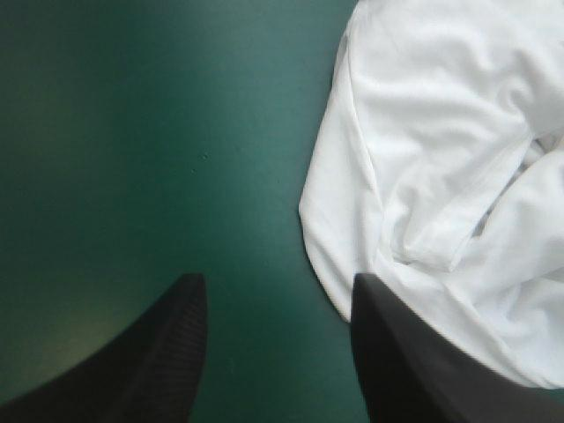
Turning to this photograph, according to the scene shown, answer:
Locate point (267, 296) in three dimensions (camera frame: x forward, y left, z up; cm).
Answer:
(29.3, 0.7, -7.2)

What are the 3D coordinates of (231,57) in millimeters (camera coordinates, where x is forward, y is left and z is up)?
(333, 36, 101)

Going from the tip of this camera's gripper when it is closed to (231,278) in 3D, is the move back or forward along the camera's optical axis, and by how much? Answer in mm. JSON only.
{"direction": "forward", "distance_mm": 175}

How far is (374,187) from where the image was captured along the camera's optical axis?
308mm

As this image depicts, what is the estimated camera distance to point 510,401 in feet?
0.208

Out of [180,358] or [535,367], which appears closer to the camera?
[180,358]

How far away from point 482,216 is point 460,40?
134 mm

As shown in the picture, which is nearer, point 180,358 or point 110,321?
point 180,358

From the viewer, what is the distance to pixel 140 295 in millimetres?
293

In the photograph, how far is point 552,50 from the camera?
1.084 feet

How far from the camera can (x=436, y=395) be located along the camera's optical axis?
0.065 m

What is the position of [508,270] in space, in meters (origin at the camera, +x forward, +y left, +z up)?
(0.295, -0.154, -0.054)

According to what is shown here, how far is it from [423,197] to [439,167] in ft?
0.083

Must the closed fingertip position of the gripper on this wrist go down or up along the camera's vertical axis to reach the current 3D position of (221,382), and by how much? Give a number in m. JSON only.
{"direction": "down", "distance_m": 0.091}

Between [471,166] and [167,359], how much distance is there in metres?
0.281

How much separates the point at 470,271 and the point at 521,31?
187mm

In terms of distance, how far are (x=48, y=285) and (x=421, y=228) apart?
25.5 centimetres

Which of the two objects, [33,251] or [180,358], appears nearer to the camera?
[180,358]

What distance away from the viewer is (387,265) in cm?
29.5

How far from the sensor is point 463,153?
31.3 centimetres

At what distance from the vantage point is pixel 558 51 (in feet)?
1.084

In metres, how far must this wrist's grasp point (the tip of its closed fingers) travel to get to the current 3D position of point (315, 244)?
0.179

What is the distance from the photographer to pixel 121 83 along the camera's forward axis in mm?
330

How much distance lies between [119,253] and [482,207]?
25.2 cm

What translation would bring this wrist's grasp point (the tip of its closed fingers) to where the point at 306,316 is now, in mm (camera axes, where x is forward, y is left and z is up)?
(171, -17, -53)
